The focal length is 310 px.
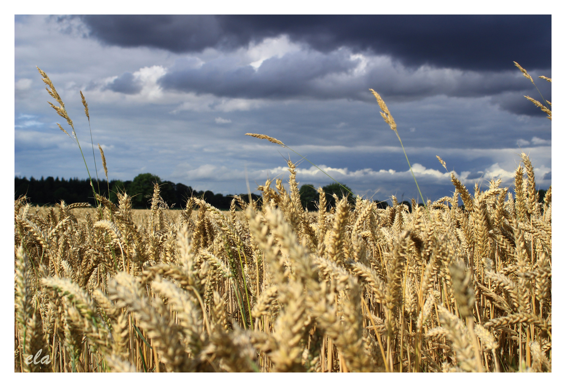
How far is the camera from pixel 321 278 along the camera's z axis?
4.08ft

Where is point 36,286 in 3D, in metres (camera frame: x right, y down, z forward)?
(-1.65, 0.62, 2.11)

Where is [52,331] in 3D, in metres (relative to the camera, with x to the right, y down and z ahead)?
(-1.31, 0.78, 1.78)

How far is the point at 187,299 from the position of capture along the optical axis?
826 mm

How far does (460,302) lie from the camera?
2.47ft

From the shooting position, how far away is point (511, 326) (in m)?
2.33

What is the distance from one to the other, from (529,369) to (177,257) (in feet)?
5.83

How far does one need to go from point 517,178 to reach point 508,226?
1.29ft

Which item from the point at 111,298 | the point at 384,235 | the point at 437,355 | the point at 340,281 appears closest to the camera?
the point at 111,298

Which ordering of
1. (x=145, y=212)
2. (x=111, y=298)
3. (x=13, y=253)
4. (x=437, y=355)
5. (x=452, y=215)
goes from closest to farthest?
(x=111, y=298) < (x=13, y=253) < (x=437, y=355) < (x=452, y=215) < (x=145, y=212)

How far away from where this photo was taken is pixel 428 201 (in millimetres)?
4008

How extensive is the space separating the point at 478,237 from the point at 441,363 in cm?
85

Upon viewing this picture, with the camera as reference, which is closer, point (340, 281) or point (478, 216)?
point (340, 281)

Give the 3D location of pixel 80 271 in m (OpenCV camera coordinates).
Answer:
(-1.44, 0.56, 2.24)

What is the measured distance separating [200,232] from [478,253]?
2.03 m

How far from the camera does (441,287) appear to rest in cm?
220

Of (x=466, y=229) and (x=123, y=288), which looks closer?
(x=123, y=288)

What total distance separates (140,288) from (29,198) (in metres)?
5.58

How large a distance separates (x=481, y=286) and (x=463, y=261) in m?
0.19

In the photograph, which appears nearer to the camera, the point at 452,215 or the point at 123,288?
the point at 123,288

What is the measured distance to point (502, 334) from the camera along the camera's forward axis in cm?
223

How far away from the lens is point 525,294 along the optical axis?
1510 mm

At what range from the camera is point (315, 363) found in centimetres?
102
